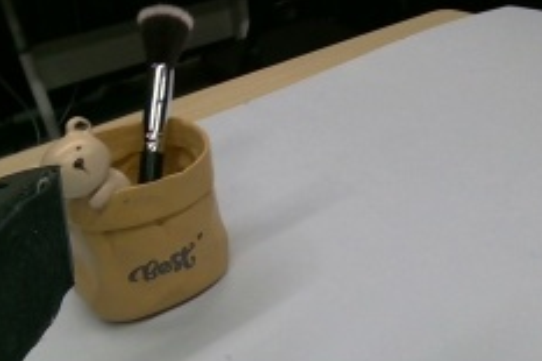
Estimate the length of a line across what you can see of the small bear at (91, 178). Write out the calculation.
Actual size: about 3.1 cm
Edge pixels: (63, 138), (107, 201)
Size in pixels = sqrt((107 - 63)^2 + (201 - 138)^2) = 77 px
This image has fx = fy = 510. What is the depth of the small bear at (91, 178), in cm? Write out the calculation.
Distance from the camera = focal length * actual size / size in pixels = 510 * 3.1 / 77 = 20.5 cm
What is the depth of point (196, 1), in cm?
168.7
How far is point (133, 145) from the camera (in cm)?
27.5
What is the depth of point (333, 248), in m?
0.284
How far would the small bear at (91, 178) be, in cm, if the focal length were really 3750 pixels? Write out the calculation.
Distance from the camera = focal length * actual size / size in pixels = 3750 * 3.1 / 77 = 151.0 cm
